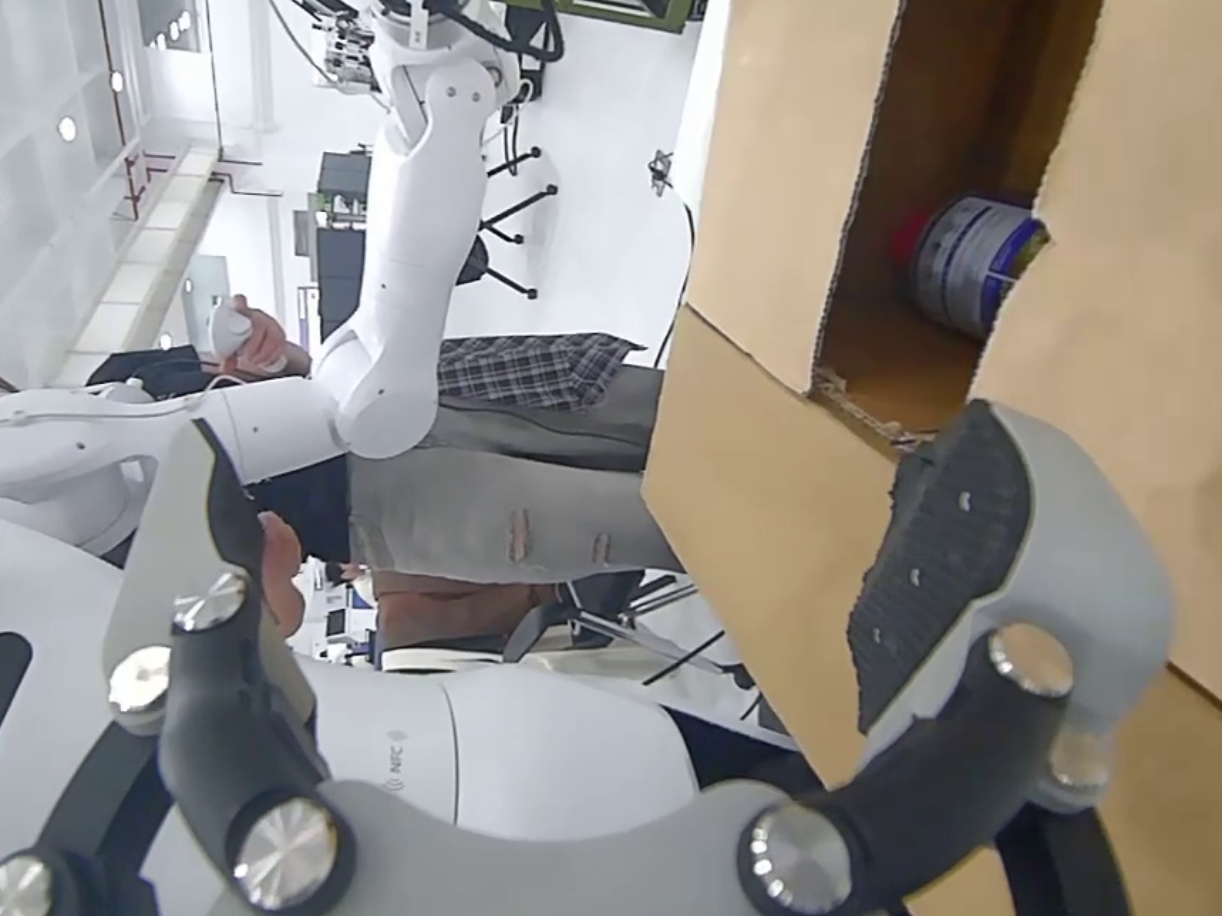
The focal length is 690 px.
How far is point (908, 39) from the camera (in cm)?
31.4
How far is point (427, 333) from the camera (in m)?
0.597
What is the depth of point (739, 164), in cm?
29.0
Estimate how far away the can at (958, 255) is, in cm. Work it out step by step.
True size ≈ 5.8 cm
Edge pixels: (923, 312), (995, 198)
Apparent size = √((995 − 923)² + (312 − 198)²) = 135 px
Distance = focal length × true size / apparent size = 690 × 5.8 / 135 = 29.6 cm
